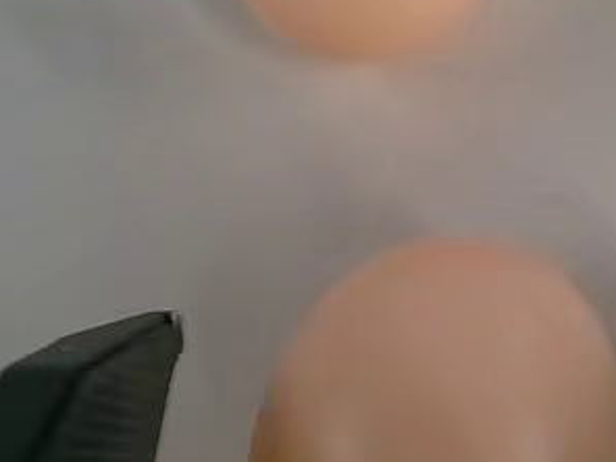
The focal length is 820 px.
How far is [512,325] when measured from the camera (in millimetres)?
83

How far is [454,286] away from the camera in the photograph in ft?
0.28

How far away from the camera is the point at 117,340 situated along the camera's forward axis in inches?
3.32

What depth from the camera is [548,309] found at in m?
0.09

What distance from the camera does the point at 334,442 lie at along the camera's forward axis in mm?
78

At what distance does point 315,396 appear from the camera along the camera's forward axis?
81 millimetres

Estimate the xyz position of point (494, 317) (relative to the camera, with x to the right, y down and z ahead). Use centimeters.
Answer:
(1.9, 0.9, 8.3)

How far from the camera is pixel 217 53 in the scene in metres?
0.13

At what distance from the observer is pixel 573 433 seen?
8.0 cm

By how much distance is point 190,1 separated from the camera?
13.5 cm
